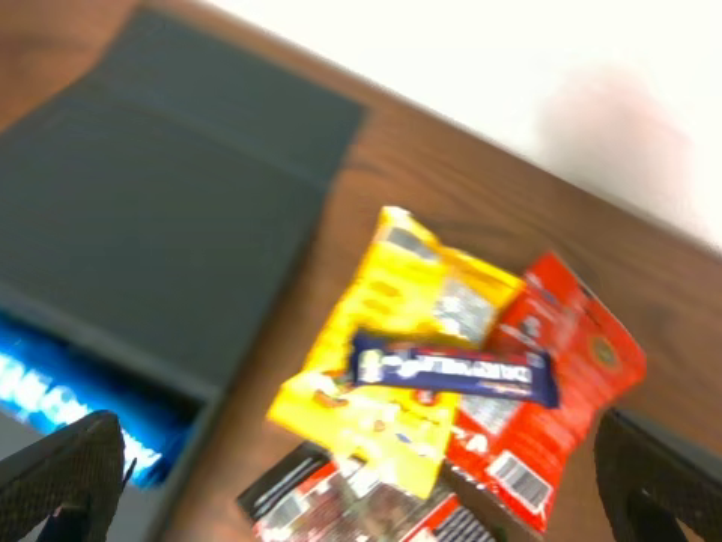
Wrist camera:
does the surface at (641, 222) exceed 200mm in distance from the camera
Yes.
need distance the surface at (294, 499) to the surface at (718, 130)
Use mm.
Around 377mm, point to point.
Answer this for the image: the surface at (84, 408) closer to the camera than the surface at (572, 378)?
Yes.
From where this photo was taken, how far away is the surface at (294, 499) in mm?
308mm or so.
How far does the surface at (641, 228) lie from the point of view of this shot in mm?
Looks like 408mm.
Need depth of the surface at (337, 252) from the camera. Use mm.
It's about 360mm away.
